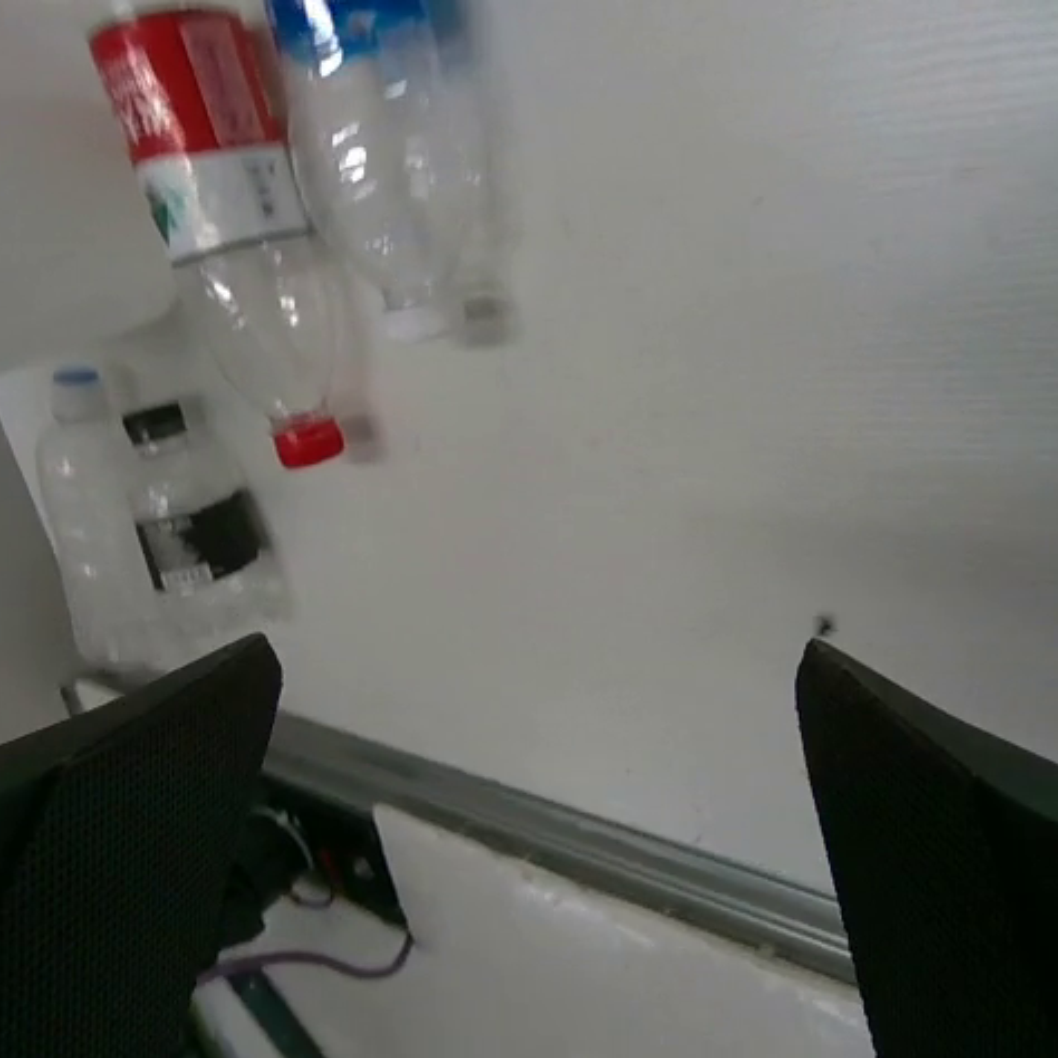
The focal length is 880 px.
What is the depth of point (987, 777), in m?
0.086
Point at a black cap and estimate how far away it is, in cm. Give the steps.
Pixel: (148, 425)
Endpoints: (128, 431), (183, 415)
Size in the image = sqrt((183 - 128)**2 + (431 - 415)**2) = 57 px
True size ~ 3.1 cm
Distance from the camera = focal length * true size / size in the image = 880 * 3.1 / 57 = 47.9 cm
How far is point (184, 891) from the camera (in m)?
0.113
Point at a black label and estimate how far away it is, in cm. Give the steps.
Pixel: (193, 547)
Endpoints: (145, 562), (261, 526)
Size in the image = sqrt((261 - 145)**2 + (562 - 526)**2) = 121 px
True size ~ 6.7 cm
Distance from the camera = focal length * true size / size in the image = 880 * 6.7 / 121 = 48.7 cm
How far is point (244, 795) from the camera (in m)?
0.135
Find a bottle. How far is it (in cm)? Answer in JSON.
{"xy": [177, 68], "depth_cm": 34.1}
